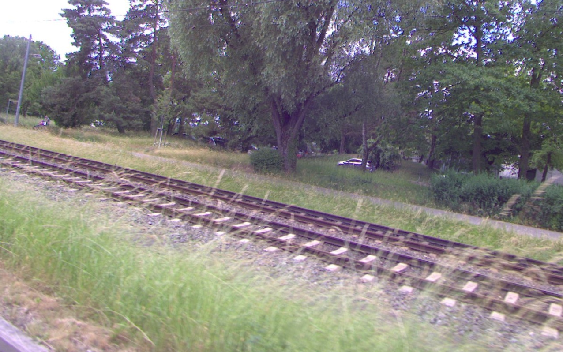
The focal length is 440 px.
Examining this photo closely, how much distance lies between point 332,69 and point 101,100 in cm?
2455

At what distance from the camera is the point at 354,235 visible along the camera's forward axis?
10.6m

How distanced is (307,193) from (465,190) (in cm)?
711

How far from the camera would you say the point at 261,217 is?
11.4m

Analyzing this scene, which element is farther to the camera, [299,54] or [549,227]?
[299,54]

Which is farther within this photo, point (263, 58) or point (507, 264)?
point (263, 58)

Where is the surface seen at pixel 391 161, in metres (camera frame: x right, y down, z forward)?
(12.35, -1.51, 47.82)

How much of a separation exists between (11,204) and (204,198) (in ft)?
27.8

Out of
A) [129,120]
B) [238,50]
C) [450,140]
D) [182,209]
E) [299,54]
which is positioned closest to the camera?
[182,209]

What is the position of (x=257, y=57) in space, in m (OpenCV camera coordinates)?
(-1.34, -6.63, 25.25)

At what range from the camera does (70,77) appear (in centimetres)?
4368

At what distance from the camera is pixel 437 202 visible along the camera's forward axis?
781 inches

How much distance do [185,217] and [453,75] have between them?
17.9m

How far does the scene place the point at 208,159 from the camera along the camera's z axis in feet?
95.0

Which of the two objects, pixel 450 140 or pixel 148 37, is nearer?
pixel 450 140

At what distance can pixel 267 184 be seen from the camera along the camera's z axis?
20003 millimetres

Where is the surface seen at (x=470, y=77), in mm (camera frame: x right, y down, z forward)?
(9439, -4718, 20656)

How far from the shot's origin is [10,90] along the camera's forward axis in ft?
166

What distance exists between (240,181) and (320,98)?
1015cm

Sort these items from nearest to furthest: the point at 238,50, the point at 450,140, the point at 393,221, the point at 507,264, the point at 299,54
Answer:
the point at 507,264
the point at 393,221
the point at 299,54
the point at 238,50
the point at 450,140

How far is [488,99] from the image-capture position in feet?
70.4

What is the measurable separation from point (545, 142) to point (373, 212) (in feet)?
97.5

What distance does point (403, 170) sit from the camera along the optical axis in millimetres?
46930
